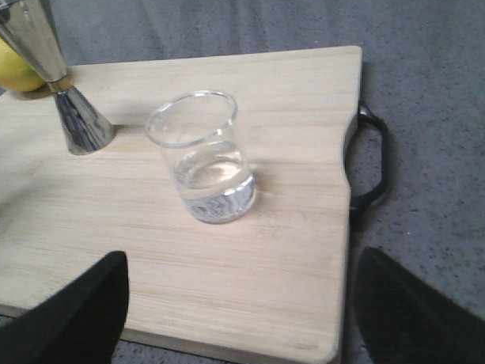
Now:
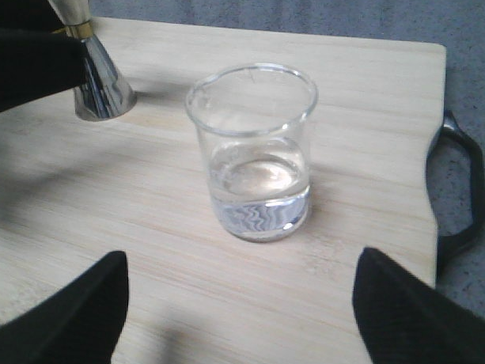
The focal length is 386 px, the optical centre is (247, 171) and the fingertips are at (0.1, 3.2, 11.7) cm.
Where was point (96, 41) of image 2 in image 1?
[74, 90]
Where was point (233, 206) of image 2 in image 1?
[198, 201]
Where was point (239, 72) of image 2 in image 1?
[183, 100]
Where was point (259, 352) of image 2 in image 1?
[226, 294]
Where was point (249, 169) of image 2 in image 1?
[208, 170]
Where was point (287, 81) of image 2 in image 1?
[215, 100]
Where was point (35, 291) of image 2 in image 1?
[61, 285]
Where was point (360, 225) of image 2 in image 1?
[294, 198]
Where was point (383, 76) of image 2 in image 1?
[311, 80]
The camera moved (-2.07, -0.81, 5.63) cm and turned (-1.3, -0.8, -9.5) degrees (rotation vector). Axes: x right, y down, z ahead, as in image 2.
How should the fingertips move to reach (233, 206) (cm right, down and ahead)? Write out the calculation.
Match in image 1: (198, 201)
Lens distortion: small
With the camera's turn undone = (198, 201) rotated by (1.3, 0.8, 9.5) degrees = (200, 184)
Shift in x = 200 - 233 = -33 px
Pixels from centre = 200 - 247 = -47 px
Depth = (focal length * move right - pixels from centre * move ahead) / shift = (386 * (-2.07) - (-47) * 5.63) / (-33) = (-799.02 - (-264.61)) / (-33) = -534.41 / (-33) = 16.2 cm
Right of the camera = (x - centre x) * depth / focal length = (233 - 247) * 16.2 / 386 = -0.6 cm
Down from the camera = (y - centre y) * depth / focal length = (206 - 171) * 16.2 / 386 = 1.5 cm
From the fingertips = (right, down, depth) - fingertips = (-0.6, 1.5, 16.2) - (0.1, 3.2, 11.7) = (-0.7, -1.7, 4.5) cm
Would closing now pinch that exact spot? no
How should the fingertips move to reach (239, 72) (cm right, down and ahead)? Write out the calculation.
Match in image 1: (183, 100)
Lens distortion: small
With the camera's turn undone = (183, 100) rotated by (1.3, 0.8, 9.5) degrees = (202, 82)
Shift in x = 202 - 239 = -37 px
Pixels from centre = 202 - 247 = -45 px
Depth = (focal length * move right - pixels from centre * move ahead) / shift = (386 * (-2.07) - (-45) * 5.63) / (-37) = (-799.02 - (-253.35)) / (-37) = -545.67 / (-37) = 14.7 cm
Right of the camera = (x - centre x) * depth / focal length = (239 - 247) * 14.7 / 386 = -0.3 cm
Down from the camera = (y - centre y) * depth / focal length = (72 - 171) * 14.7 / 386 = -3.8 cm
From the fingertips = (right, down, depth) - fingertips = (-0.3, -3.8, 14.7) - (0.1, 3.2, 11.7) = (-0.4, -7.0, 3.0) cm
Would closing now pinch that exact spot? no
